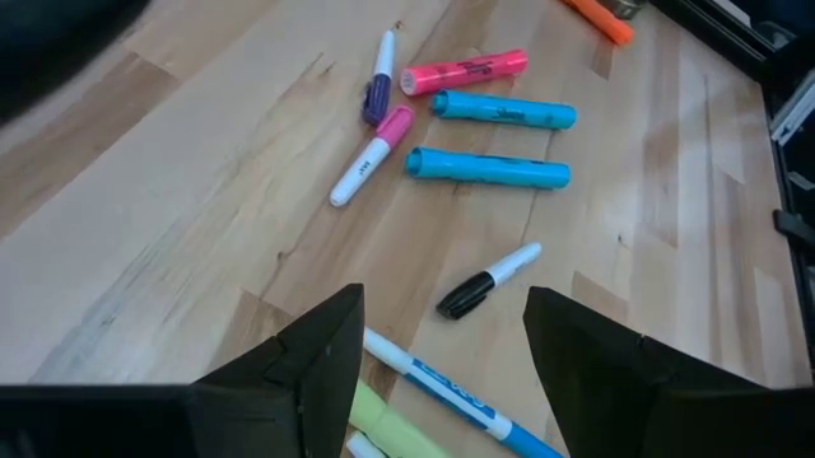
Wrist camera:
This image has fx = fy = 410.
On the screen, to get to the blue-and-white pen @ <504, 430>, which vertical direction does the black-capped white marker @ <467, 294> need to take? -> Down.
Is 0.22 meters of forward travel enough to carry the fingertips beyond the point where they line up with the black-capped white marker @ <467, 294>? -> Yep.
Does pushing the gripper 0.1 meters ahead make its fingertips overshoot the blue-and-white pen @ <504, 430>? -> Yep.
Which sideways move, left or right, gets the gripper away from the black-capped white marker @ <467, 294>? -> Left.
